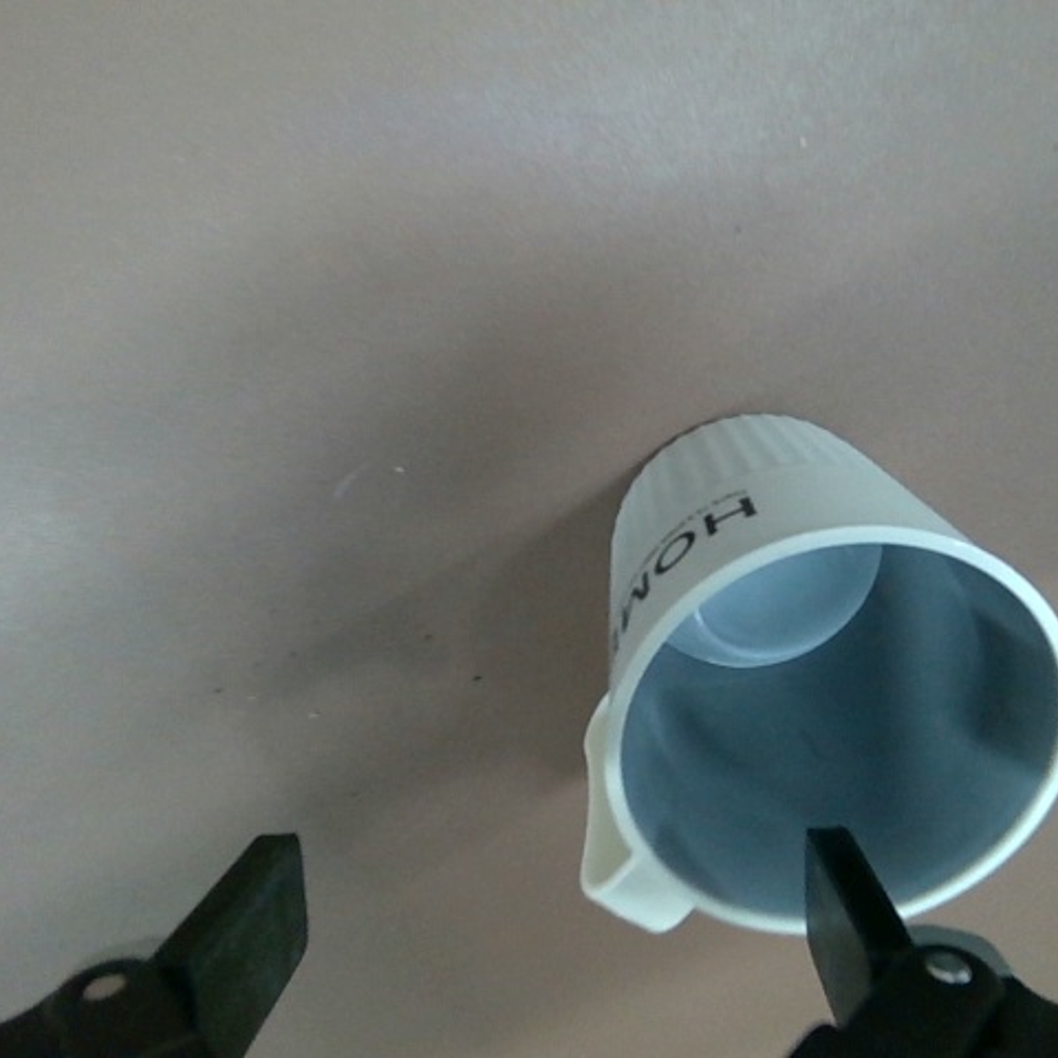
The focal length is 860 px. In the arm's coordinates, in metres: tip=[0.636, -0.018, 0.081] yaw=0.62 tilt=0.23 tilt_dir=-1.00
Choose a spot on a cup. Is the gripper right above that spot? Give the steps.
Cup: pixel (829, 706)
Going straight down, the gripper lands at: (575, 641)
Error right in the image ≈ 0.066 m
Error up in the image ≈ -0.004 m
Image right, in the arm's axes = (cos(yaw), sin(yaw)) = (cos(0.62), sin(0.62)) = (0.814, 0.581)
Image up, in the arm's axes = (-sin(yaw), cos(yaw)) = (-0.581, 0.814)
Move = error right * image right + error up * image up = 0.066 * (0.814, 0.581) + (-0.004) * (-0.581, 0.814) = (0.056, 0.035) m
Target = tip + move = (0.636, -0.018) + (0.056, 0.035) = (0.692, 0.017) m
Distance to move = sqrt(0.056^2 + 0.035^2) = 0.066 m
Lined up (within 0.02 m)? 0.066 >= 0.02, so no
